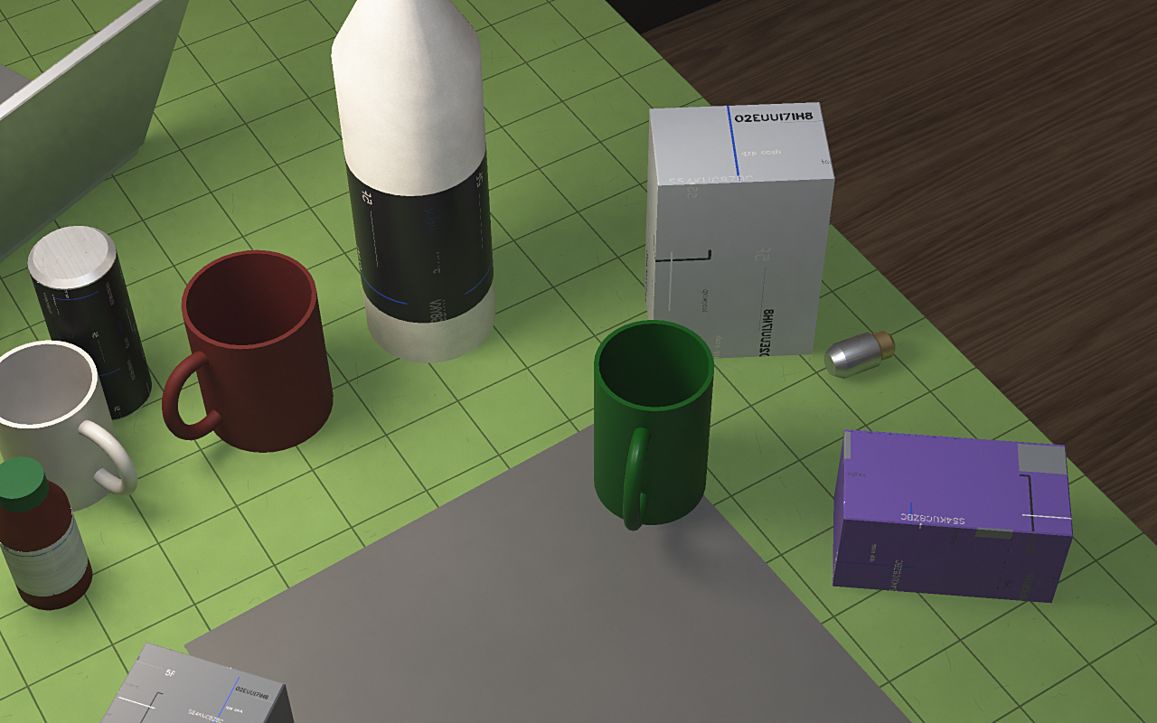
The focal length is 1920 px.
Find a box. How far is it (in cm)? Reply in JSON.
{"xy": [738, 224], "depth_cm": 118.7}
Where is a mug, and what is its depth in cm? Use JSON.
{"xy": [70, 438], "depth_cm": 115.7}
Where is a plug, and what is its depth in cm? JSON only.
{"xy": [859, 353], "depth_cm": 125.6}
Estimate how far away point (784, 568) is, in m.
1.172
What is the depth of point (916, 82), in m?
2.679
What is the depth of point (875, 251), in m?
2.465
